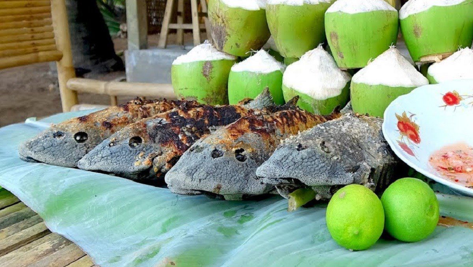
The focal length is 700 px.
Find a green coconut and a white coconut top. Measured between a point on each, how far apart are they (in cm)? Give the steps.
Green coconut: pixel (383, 82), depth: about 124.0 cm
White coconut top: pixel (390, 71), depth: about 124.2 cm
Offset in the image plane: about 2.3 cm
Depth offset = 124.2 - 124.0 = 0.2 cm
Total distance = sqrt(offset in the image plane^2 + depth offset^2) = sqrt(2.3^2 + 0.2^2) = 2.3 cm
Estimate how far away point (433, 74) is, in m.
1.258
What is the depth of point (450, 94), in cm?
121.3
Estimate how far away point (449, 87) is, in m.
1.214
